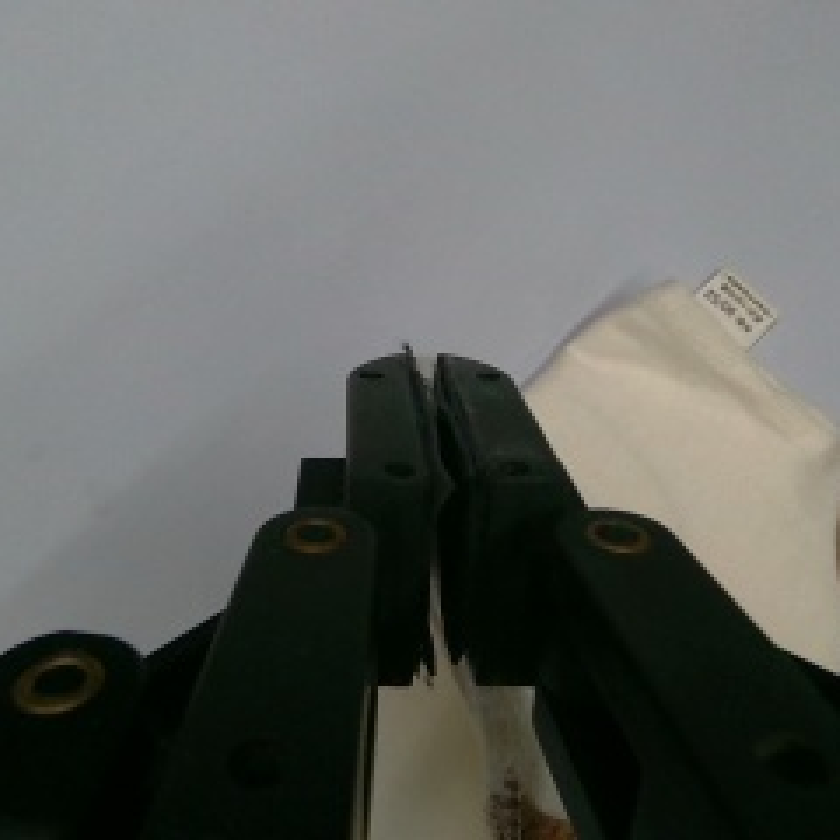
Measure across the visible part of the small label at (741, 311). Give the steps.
True span ≈ 2.2 cm
Endpoints: (708, 278), (765, 335)
Span in the image = √((765 - 708)² + (335 - 278)²) = 81 px
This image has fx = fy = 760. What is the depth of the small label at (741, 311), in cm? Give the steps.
Depth = focal length · true span / span in the image = 760 · 2.2 / 81 = 20.6 cm
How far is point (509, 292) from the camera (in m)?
0.206
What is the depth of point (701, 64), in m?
0.235
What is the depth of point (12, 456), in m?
0.182
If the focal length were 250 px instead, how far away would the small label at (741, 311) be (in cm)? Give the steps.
Depth = focal length · true span / span in the image = 250 · 2.2 / 81 = 6.8 cm
